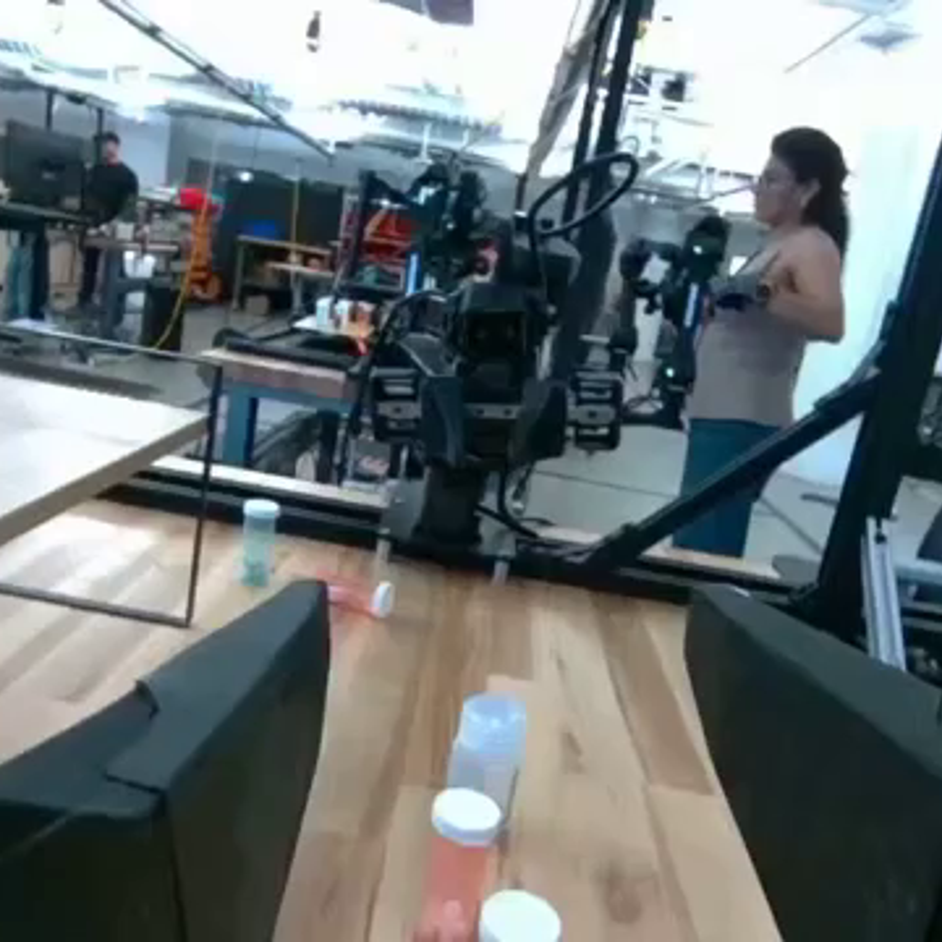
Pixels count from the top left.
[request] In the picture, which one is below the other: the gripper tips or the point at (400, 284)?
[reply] the gripper tips
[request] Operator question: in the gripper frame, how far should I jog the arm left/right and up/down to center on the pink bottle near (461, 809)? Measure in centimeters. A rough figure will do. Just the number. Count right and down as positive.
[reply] (-1, 17)
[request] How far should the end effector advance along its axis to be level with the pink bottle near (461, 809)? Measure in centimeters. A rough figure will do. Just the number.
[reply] 16
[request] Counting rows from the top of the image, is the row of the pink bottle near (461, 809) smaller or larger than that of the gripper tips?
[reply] larger
